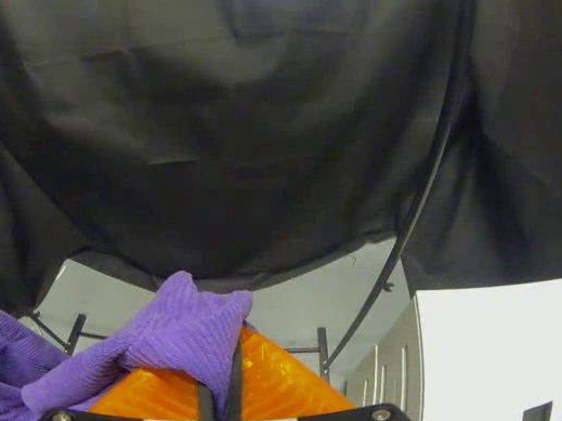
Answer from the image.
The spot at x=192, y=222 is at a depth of 1.059 meters.
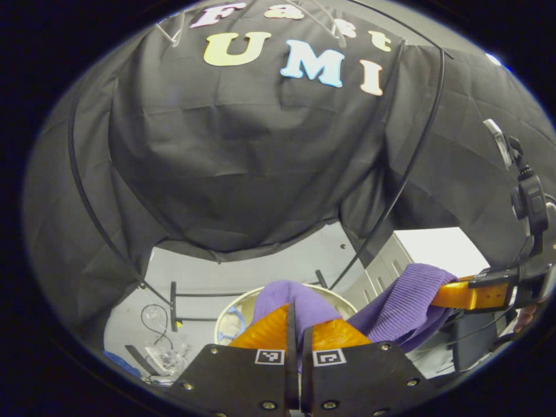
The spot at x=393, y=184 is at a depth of 0.996 meters.
